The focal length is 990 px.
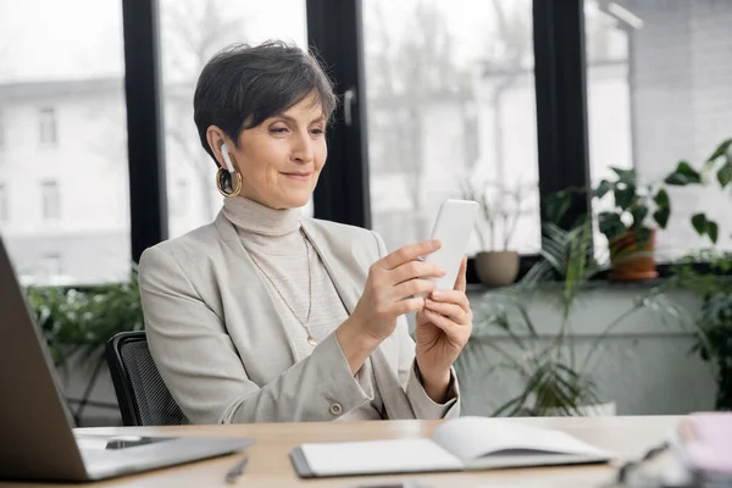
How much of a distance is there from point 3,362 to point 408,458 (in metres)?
0.42

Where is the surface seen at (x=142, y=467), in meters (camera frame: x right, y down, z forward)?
(-0.23, 0.23, 1.04)

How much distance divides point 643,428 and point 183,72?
3281 millimetres

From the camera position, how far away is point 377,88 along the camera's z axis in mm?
3852

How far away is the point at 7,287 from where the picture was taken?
86 centimetres

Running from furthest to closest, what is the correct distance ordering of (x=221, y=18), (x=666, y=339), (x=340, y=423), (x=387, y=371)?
1. (x=221, y=18)
2. (x=666, y=339)
3. (x=387, y=371)
4. (x=340, y=423)

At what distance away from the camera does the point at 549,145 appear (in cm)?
362

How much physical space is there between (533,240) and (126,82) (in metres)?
1.80

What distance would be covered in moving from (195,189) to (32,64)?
36.5 inches

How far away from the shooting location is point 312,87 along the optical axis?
1.87 metres

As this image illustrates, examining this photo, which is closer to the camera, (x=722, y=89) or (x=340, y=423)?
(x=340, y=423)

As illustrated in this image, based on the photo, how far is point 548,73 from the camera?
3.60m

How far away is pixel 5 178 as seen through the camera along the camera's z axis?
4.29 m

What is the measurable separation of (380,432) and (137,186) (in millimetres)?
3081

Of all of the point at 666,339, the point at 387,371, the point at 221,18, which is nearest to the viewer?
the point at 387,371

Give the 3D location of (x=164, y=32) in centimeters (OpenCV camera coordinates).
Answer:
(-84, -88, 412)

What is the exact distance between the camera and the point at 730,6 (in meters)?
3.41

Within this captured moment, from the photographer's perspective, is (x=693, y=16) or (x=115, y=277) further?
(x=115, y=277)

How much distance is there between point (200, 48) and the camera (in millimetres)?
4102

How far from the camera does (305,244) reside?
1.96 m

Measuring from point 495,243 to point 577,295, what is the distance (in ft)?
1.29

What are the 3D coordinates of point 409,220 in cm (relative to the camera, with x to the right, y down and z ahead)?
(17, -9, 381)
